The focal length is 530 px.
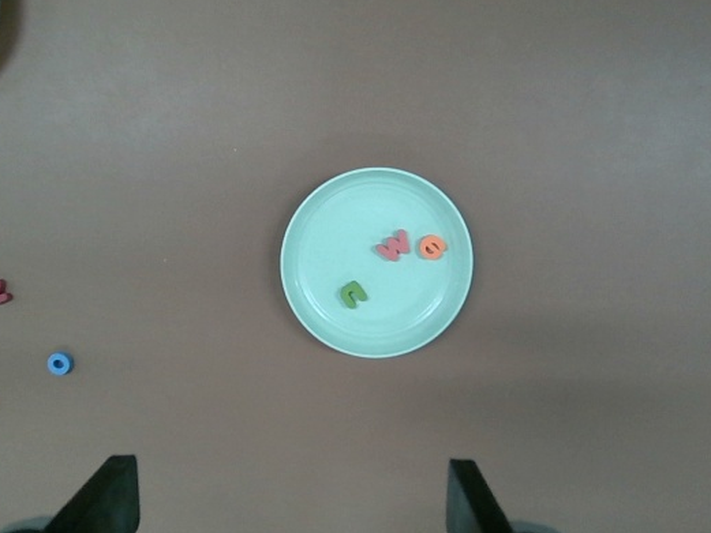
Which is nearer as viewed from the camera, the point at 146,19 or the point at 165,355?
the point at 146,19

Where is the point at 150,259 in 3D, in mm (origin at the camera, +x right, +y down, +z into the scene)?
(-223, -7, 565)

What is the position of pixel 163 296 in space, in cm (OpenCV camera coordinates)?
(-21.2, 3.3, 57.2)

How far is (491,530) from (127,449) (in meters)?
0.590

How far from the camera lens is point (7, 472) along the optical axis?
0.600m

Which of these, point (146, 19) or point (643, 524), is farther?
point (643, 524)

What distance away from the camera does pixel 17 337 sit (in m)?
0.574

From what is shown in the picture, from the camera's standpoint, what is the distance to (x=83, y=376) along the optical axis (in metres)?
0.584

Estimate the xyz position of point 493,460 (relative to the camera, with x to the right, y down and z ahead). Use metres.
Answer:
(0.158, 0.224, 0.608)

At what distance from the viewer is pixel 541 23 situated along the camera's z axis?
53.9cm

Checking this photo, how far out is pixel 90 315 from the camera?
1.880 ft

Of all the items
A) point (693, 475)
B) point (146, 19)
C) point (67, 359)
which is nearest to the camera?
point (146, 19)

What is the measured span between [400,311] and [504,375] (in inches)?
5.50

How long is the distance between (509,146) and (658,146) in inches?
6.08

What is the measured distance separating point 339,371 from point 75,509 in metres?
0.479

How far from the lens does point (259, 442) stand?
23.64 inches

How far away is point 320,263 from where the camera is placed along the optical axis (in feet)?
1.840

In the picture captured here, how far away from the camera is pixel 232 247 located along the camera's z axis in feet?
1.855

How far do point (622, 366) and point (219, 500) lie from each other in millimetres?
489

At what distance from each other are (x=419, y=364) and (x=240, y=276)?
0.723 feet

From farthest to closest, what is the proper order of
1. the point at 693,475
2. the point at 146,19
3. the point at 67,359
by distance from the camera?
the point at 693,475
the point at 67,359
the point at 146,19

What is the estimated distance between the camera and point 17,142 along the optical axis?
543 millimetres
